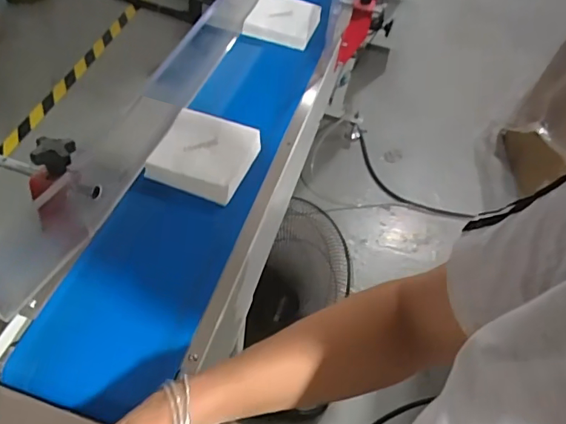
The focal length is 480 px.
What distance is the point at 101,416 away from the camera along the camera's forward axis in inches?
17.99

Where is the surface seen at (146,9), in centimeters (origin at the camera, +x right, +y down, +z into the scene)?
(-67.8, -100.3, 240.5)

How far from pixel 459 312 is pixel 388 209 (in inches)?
57.71

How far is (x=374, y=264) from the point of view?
161.8cm

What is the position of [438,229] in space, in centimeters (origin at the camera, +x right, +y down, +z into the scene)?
(53.8, 6.0, 167.8)

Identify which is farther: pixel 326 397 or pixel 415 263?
pixel 415 263

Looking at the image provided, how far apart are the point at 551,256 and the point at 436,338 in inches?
6.37

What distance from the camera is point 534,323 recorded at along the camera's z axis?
0.215 m

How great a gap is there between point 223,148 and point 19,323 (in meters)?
0.317

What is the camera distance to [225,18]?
85.5cm

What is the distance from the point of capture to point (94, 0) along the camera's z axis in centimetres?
228.7

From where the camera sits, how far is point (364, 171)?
1890mm

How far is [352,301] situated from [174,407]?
0.157m

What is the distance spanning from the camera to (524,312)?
0.735 feet

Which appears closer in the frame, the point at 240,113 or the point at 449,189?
the point at 240,113

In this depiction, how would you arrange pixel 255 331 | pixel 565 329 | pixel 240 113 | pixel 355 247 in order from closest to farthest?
1. pixel 565 329
2. pixel 240 113
3. pixel 255 331
4. pixel 355 247

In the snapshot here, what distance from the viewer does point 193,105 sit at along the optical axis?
36.96 inches

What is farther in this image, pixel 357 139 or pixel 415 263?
pixel 357 139

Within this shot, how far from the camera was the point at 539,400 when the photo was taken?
20.3 centimetres

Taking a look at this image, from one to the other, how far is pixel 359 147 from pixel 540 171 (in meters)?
0.651

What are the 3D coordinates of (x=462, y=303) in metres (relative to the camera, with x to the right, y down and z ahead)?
(0.116, 0.060, 0.315)

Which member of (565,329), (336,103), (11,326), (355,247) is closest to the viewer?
(565,329)

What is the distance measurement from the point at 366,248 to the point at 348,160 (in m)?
0.417
